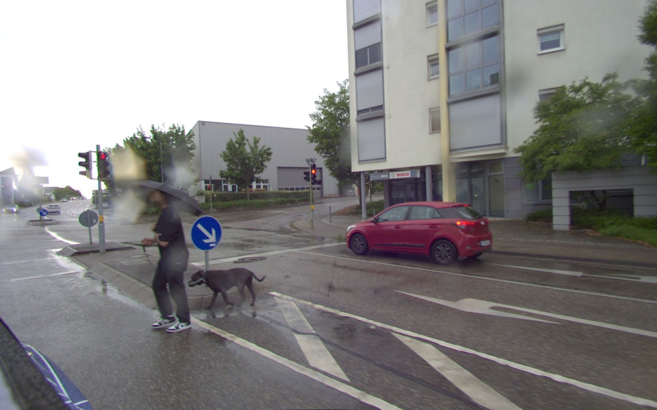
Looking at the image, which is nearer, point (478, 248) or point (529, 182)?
point (478, 248)

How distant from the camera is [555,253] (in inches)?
343

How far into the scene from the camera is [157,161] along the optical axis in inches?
1547

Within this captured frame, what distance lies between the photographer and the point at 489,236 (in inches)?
308

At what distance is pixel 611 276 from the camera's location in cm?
1148

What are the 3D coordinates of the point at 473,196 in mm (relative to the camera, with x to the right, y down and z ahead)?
(8081, -371, 18420)

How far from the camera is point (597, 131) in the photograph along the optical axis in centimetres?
1130

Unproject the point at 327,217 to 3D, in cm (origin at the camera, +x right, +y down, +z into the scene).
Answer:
(28, 101, 2517)

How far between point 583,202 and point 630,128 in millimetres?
5181

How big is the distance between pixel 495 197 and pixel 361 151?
7872 mm

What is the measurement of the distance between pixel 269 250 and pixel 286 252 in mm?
846

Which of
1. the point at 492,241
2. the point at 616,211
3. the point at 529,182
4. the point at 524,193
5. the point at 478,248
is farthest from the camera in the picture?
the point at 524,193

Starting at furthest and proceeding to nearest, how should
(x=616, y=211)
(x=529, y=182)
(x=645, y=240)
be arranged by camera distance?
1. (x=529, y=182)
2. (x=616, y=211)
3. (x=645, y=240)

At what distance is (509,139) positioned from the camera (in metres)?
16.2

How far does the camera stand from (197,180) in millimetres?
49146

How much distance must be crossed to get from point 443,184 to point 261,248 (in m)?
10.3

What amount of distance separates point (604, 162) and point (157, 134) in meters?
40.9

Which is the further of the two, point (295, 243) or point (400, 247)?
point (295, 243)

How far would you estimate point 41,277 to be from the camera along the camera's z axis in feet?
25.1

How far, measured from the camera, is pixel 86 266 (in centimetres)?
885

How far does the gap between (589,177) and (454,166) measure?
21.7ft

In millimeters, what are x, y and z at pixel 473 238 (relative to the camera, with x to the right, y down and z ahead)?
(3332, 756, 7592)

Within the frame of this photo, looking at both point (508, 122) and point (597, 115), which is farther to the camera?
point (508, 122)
